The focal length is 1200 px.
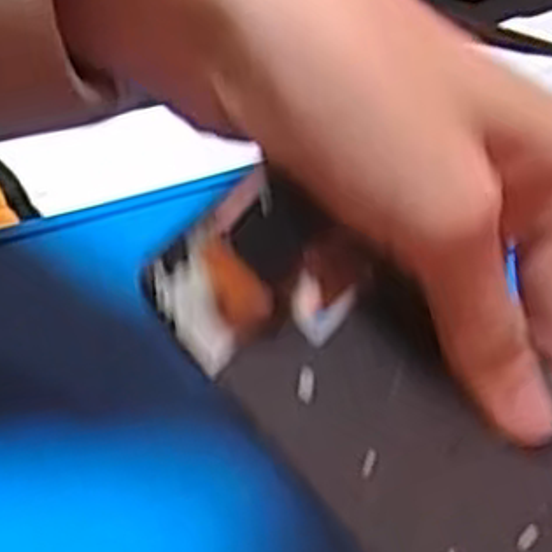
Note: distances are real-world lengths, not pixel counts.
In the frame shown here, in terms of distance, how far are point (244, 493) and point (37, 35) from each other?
5.23 inches

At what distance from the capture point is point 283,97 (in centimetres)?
21.8

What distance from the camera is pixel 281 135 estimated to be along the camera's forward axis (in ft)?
0.729

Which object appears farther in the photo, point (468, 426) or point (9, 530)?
point (9, 530)

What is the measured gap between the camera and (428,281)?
0.762ft

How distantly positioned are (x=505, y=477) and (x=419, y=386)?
0.027m

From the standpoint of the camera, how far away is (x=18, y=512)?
302 millimetres

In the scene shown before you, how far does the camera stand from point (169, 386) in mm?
332

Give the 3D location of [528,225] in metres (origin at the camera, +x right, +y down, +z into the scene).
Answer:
(0.052, -0.011, 0.251)

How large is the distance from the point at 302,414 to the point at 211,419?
10.2cm

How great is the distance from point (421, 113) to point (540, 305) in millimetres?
63

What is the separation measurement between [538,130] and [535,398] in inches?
2.17

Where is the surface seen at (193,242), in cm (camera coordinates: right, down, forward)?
(-1.5, -0.6, 21.9)

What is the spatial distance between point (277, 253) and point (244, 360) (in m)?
0.023

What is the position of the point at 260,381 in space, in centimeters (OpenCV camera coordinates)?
(-0.3, 1.9, 22.1)

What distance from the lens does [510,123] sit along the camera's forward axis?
0.235 meters

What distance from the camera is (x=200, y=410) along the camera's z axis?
32.6 centimetres

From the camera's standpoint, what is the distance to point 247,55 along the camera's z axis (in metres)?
0.217

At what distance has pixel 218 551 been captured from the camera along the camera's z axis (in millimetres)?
299
